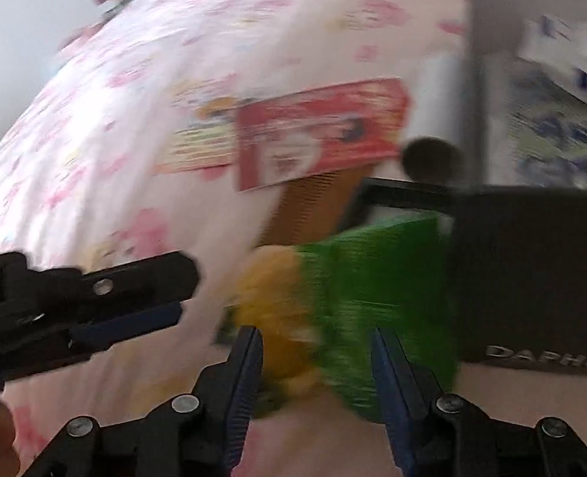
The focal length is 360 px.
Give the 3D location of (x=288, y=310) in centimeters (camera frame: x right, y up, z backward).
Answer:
(-0.2, -2.8, -14.1)

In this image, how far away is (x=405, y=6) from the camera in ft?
1.085

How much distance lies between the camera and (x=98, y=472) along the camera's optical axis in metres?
0.056

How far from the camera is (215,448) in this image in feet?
0.218

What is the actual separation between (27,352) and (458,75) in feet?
0.937

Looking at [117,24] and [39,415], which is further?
[117,24]

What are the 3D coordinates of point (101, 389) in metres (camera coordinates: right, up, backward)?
(-0.124, -0.096, -0.194)

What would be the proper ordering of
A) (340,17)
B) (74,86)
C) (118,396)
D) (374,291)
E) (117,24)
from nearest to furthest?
(374,291)
(118,396)
(340,17)
(74,86)
(117,24)

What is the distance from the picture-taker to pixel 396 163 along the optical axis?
0.214 m

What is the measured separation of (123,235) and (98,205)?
63 mm

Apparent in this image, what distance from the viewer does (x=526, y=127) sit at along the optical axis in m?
0.163

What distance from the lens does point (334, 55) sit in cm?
31.2

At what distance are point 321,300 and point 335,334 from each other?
0.014m

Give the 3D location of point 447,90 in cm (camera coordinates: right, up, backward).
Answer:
(9.4, 9.2, -19.6)

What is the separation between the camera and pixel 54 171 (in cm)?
38.2

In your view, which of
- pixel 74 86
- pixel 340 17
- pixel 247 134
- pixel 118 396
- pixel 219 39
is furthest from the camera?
pixel 74 86

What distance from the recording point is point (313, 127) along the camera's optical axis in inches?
9.93

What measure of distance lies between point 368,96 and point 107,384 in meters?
0.270

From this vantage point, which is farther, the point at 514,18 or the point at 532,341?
the point at 514,18

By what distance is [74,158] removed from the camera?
374mm

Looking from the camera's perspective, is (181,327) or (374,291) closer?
(374,291)

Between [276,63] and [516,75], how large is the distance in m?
0.234

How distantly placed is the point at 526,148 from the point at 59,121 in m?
0.646
